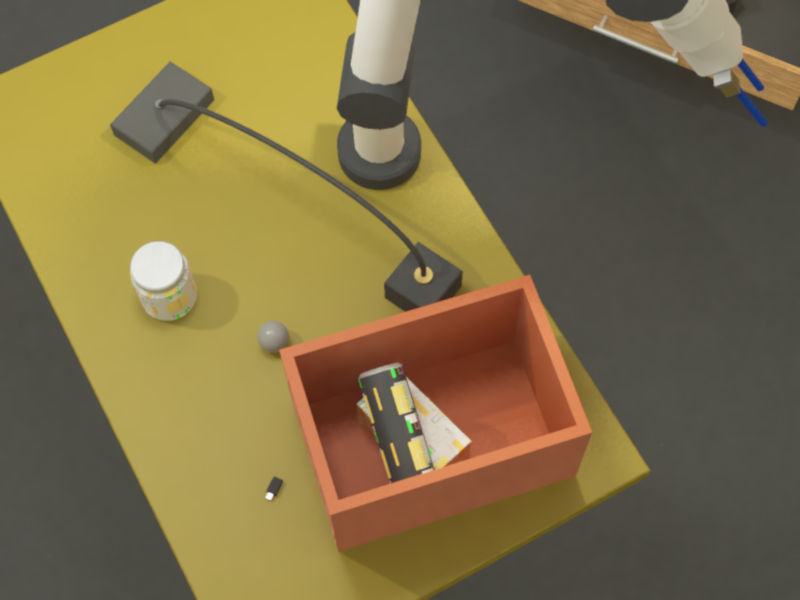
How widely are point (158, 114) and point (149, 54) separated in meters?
0.123

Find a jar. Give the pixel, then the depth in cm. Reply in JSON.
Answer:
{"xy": [163, 280], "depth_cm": 170.4}

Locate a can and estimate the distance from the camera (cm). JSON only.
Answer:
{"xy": [396, 422], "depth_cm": 158.1}

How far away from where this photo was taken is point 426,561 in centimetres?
166.2

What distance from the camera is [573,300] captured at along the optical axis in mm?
2632

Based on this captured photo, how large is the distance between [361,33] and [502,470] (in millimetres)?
516

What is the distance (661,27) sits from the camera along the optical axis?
1494 millimetres

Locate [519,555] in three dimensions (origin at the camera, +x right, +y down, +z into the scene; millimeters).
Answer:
(207, 443, 2442)

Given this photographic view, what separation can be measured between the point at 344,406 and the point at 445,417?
15.0 cm

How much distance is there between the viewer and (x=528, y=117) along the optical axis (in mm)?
2790

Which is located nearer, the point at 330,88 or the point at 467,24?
the point at 330,88

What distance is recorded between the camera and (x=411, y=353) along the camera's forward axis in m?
1.692

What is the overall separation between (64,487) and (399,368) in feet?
3.639

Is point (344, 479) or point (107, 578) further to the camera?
point (107, 578)

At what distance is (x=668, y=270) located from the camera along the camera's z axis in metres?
2.655

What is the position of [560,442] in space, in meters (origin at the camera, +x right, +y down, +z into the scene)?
(0.176, 0.156, 1.541)

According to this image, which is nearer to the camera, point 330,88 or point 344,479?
point 344,479

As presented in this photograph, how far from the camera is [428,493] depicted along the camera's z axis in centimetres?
155.9

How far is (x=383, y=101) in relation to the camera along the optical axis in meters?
1.667
